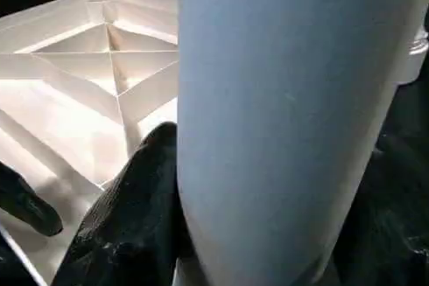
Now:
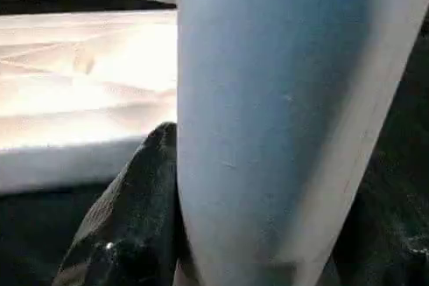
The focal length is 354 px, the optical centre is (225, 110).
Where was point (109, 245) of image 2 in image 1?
on the gripper
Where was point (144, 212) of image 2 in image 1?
on the gripper
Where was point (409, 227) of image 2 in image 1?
on the gripper
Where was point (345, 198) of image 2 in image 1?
on the gripper
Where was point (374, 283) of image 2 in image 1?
on the gripper
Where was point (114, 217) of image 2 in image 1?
on the gripper
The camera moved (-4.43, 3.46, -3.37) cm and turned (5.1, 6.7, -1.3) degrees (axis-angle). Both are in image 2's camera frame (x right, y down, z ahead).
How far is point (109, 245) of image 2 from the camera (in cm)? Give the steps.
In image 1: it moves with the camera, so can't triangulate
Depth by eye ≈ 5.6 cm
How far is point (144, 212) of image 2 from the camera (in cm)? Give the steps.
In image 1: it moves with the camera, so can't triangulate
Depth by eye ≈ 6.2 cm
